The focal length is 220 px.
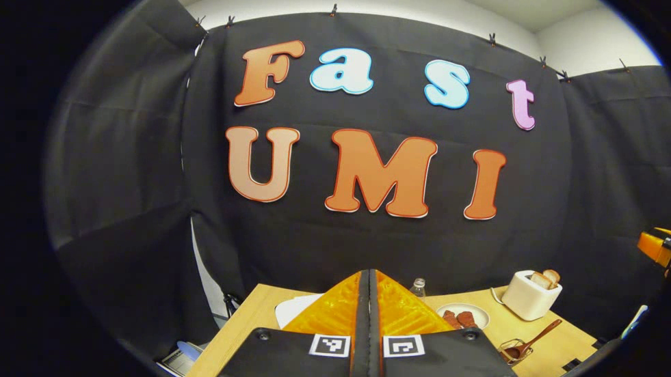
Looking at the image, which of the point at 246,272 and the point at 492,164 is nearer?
the point at 492,164

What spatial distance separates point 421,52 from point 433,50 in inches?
2.03

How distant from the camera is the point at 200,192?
2.863 feet

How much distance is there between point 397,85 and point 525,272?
2.805 ft

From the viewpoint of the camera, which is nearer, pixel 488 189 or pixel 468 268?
pixel 488 189

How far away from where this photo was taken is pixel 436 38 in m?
0.608

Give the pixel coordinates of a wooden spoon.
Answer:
(522, 348)

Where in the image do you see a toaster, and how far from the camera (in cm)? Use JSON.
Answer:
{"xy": [530, 294], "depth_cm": 35.9}

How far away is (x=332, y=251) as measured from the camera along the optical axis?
0.801m

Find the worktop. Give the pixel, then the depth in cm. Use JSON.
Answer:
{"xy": [239, 330], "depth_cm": 49.1}

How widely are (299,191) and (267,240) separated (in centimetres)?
28.3

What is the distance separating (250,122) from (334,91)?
1.159ft

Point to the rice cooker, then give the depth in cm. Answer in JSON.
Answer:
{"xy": [292, 310], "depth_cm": 44.6}

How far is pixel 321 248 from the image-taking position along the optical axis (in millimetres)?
808

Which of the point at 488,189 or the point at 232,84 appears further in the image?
the point at 232,84

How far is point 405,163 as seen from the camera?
70.2 cm

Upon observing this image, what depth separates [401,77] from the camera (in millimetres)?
670

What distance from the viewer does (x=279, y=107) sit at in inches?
29.75

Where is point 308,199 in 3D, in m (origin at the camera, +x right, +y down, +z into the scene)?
(-0.099, 0.043, 0.784)

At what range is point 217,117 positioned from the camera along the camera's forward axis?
32.83 inches

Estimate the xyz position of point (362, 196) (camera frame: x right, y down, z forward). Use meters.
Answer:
(0.094, 0.031, 0.750)
